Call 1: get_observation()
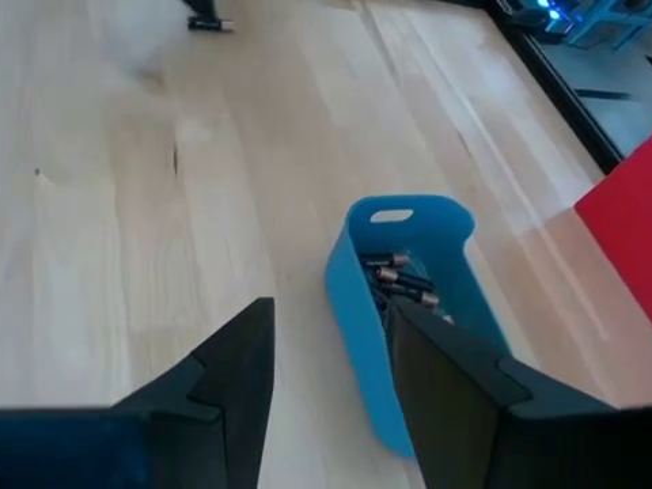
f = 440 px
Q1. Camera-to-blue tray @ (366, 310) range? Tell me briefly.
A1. Approximately 243 mm.

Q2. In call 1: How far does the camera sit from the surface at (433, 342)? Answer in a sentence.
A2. It's 83 mm away.

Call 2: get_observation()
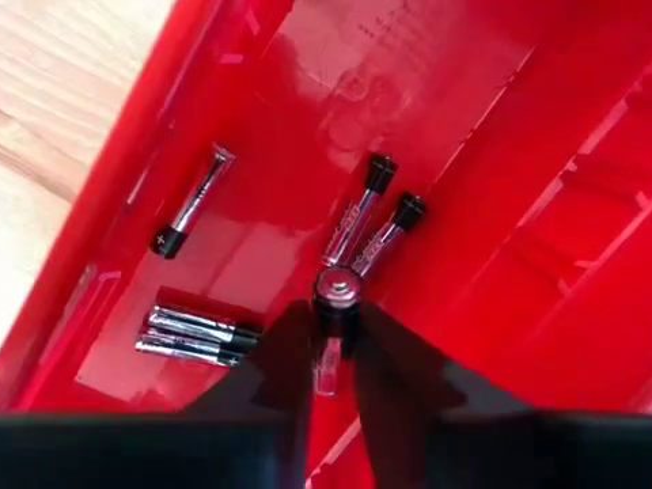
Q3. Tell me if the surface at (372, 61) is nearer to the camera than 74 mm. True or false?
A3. false

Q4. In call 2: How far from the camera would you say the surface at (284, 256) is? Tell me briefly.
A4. Close to 170 mm.

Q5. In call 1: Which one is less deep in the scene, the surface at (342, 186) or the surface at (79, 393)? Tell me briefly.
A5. The surface at (79, 393).

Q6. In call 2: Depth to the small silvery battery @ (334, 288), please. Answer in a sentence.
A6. It's roughly 95 mm from the lens.

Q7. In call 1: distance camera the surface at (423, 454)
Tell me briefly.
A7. 89 mm, roughly.

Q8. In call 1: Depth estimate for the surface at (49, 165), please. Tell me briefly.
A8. 274 mm, roughly.

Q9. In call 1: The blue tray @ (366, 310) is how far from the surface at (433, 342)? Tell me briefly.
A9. About 161 mm, straight-line.

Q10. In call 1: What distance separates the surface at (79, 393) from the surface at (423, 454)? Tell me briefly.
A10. Straight line: 194 mm.

